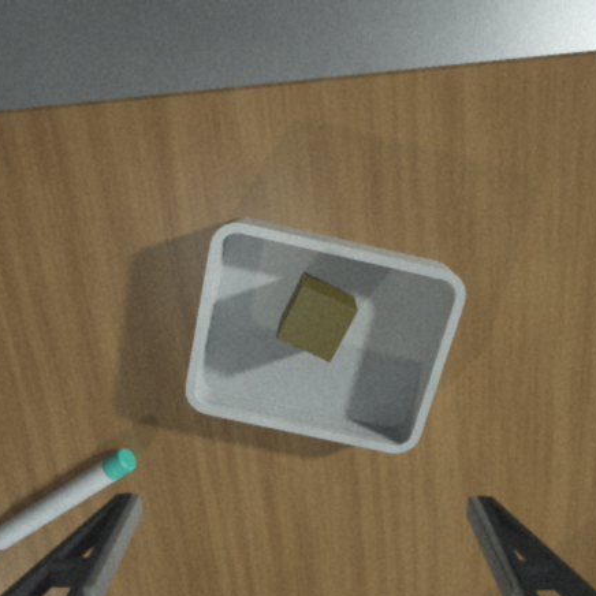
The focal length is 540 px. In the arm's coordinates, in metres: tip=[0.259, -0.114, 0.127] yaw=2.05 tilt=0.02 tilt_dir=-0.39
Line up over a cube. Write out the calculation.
Cube: at (317, 317)
Spot straight below the gripper: (310, 331)
Error right in the picture ≈ 0.004 m
Error up in the picture ≈ 0.007 m
Picture right, in the arm's axes = (cos(yaw), sin(yaw)) = (cos(2.05), sin(2.05)) = (-0.461, 0.887)
Picture up, in the arm's axes = (-sin(yaw), cos(yaw)) = (-0.887, -0.461)
Move = error right · picture right + error up · picture up = 0.004 · (-0.461, 0.887) + 0.007 · (-0.887, -0.461) = (-0.008, 0.000) m
Target = tip + move = (0.259, -0.114) + (-0.008, 0.000) = (0.251, -0.114) m
Length of the move = √((-0.008)² + 0.000²) = 0.008 m
Already lined up (within 0.02 m)? 0.008 < 0.02, so yes
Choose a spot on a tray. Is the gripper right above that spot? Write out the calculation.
Tray: at (305, 387)
Spot straight below the gripper: (310, 331)
Error right in the picture ≈ -0.002 m
Error up in the picture ≈ -0.042 m
Picture right, in the arm's axes = (cos(yaw), sin(yaw)) = (cos(2.05), sin(2.05)) = (-0.461, 0.887)
Picture up, in the arm's axes = (-sin(yaw), cos(yaw)) = (-0.887, -0.461)
Move = error right · picture right + error up · picture up = -0.002 · (-0.461, 0.887) + (-0.042) · (-0.887, -0.461) = (0.038, 0.018) m
Target = tip + move = (0.259, -0.114) + (0.038, 0.018) = (0.297, -0.096) m
Length of the move = √(0.038² + 0.018²) = 0.042 m
Lined up (within 0.02 m)? 0.042 ≥ 0.02, so no
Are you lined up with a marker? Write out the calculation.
Marker: at (56, 502)
Spot straight below the gripper: (310, 331)
Error right in the picture ≈ -0.142 m
Error up in the picture ≈ -0.110 m
Picture right, in the arm's axes = (cos(yaw), sin(yaw)) = (cos(2.05), sin(2.05)) = (-0.461, 0.887)
Picture up, in the arm's axes = (-sin(yaw), cos(yaw)) = (-0.887, -0.461)
Move = error right · picture right + error up · picture up = -0.142 · (-0.461, 0.887) + (-0.110) · (-0.887, -0.461) = (0.163, -0.075) m
Target = tip + move = (0.259, -0.114) + (0.163, -0.075) = (0.422, -0.189) m
Length of the move = √(0.163² + (-0.075)²) = 0.179 m
Lined up (within 0.02 m)? 0.179 ≥ 0.02, so no
